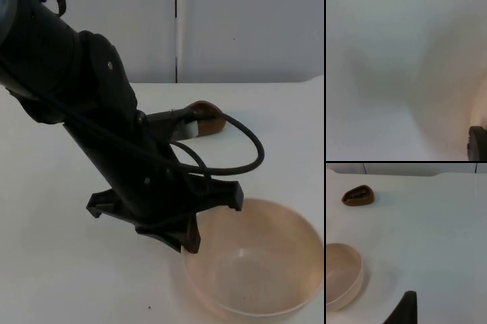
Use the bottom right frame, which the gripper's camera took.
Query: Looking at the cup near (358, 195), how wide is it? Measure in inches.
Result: 2.1 in
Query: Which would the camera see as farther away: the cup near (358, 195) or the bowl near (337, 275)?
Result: the cup
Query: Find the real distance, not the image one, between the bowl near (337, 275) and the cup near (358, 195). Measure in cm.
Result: 26.6 cm
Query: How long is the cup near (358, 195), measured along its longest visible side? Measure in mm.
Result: 95 mm
